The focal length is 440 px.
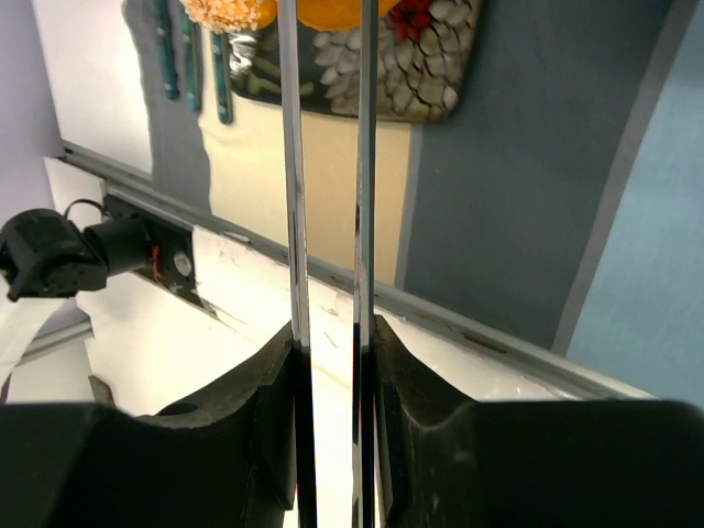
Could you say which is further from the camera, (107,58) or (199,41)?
(107,58)

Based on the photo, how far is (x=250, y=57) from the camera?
1.021ft

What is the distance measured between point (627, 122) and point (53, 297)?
20.22 inches

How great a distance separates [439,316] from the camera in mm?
297

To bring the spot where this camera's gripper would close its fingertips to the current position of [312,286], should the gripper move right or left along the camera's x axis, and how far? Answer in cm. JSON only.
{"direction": "left", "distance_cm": 3.0}

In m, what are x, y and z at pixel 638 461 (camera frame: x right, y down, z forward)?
(0.020, 0.014, 0.030)

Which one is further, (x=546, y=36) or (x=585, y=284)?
(x=585, y=284)

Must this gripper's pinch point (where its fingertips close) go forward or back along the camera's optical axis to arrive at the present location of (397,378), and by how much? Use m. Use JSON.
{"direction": "back", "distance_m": 0.061}

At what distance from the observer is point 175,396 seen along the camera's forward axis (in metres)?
0.652

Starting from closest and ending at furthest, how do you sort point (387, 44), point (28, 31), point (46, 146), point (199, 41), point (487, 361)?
point (387, 44)
point (487, 361)
point (199, 41)
point (28, 31)
point (46, 146)

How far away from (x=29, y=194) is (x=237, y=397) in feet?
2.505

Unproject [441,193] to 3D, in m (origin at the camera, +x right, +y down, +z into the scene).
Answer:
(0.053, -0.045, 0.266)

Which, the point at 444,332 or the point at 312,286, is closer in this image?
the point at 444,332

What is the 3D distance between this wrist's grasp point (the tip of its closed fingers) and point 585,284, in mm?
152

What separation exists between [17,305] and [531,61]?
1.617ft

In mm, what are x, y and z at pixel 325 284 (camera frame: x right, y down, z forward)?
(-24, 14, 360)

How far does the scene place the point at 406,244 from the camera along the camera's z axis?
0.968 ft

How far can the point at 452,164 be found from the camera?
25.6 cm

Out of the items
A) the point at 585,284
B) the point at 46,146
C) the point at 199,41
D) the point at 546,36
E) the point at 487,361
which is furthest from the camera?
the point at 46,146

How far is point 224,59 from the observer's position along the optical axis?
342mm

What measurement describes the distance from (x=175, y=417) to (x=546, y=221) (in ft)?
0.720

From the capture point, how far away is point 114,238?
47.8cm

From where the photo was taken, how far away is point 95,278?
459 millimetres

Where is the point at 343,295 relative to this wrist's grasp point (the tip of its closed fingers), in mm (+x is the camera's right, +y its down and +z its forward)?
(-3, 3, 201)

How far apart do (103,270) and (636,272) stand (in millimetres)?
475

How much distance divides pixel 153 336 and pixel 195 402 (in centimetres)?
61.9

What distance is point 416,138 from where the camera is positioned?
0.265m
